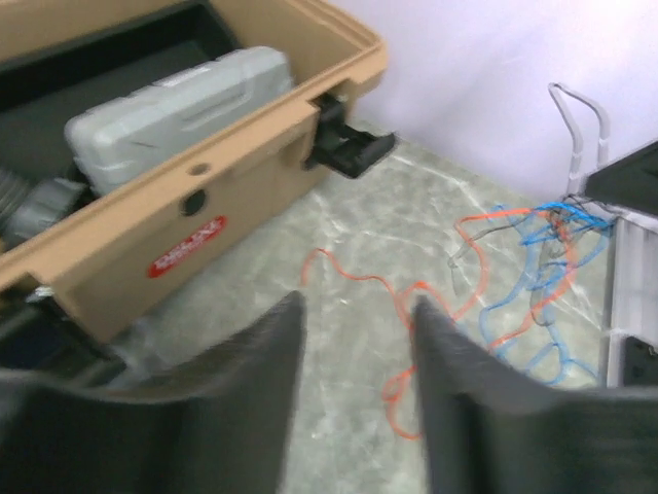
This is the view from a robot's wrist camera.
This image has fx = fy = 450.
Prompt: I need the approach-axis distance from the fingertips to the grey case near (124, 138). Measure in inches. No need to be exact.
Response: Roughly 7 inches.

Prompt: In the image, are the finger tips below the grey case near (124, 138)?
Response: Yes.

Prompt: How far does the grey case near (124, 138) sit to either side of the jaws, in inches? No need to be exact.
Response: Left: 7 inches.

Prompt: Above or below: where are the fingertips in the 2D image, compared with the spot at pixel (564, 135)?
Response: Below.

